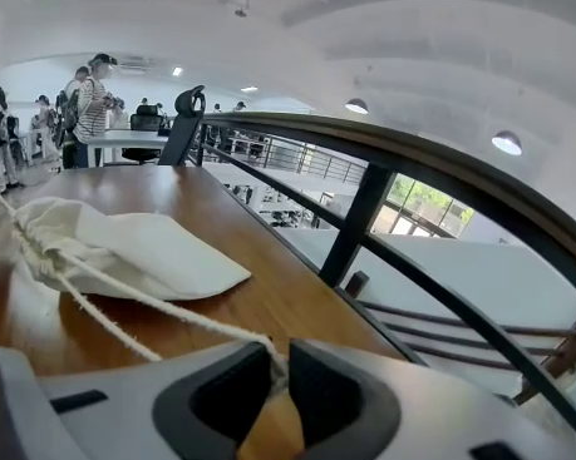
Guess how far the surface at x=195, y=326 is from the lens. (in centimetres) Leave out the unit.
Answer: 17.7
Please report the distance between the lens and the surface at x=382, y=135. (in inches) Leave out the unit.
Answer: 12.9
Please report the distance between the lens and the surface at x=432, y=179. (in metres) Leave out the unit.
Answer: 0.281
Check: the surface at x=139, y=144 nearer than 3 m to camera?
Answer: Yes
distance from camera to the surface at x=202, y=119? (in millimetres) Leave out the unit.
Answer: 824
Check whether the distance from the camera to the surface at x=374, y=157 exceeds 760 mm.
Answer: No
